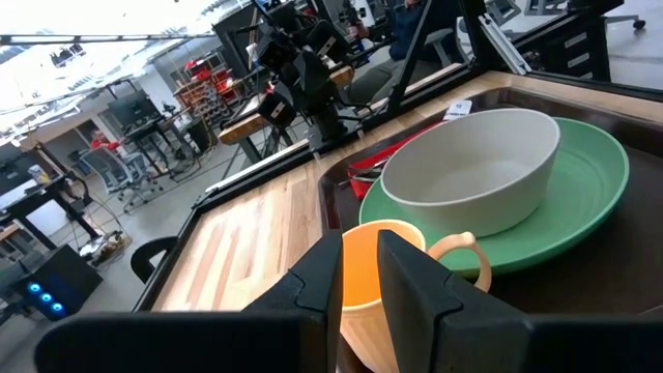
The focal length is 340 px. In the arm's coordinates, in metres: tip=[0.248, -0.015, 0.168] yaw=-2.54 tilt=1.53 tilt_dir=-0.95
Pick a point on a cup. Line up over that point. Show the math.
Cup: pixel (365, 327)
Where the gripper would land: below the picture
Offset right in the picture: about -0.036 m
Offset up in the picture: about 0.064 m
Picture right, in the arm's axes = (cos(yaw), sin(yaw)) = (cos(-2.54), sin(-2.54)) = (-0.824, -0.566)
Picture up, in the arm's axes = (-sin(yaw), cos(yaw)) = (0.566, -0.824)
Move = offset right * picture right + offset up * picture up = -0.036 * (-0.824, -0.566) + 0.064 * (0.566, -0.824) = (0.066, -0.032) m
Goal = tip + move = (0.248, -0.015) + (0.066, -0.032) = (0.314, -0.047) m
Length of the move = sqrt(0.066^2 + (-0.032)^2) = 0.073 m
Lined up before moving (within 0.02 m)? 0.073 >= 0.02, so no
